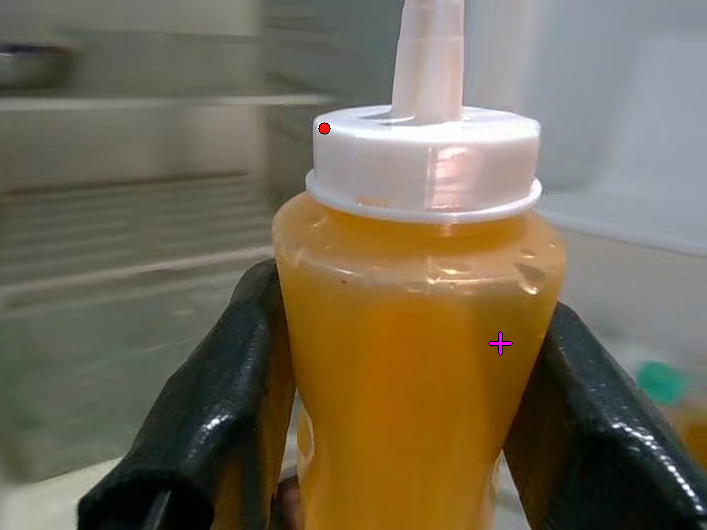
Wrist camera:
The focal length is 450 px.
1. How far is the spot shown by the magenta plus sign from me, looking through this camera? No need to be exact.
about 61 millimeters
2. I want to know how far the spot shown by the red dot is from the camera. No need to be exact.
about 64 millimeters
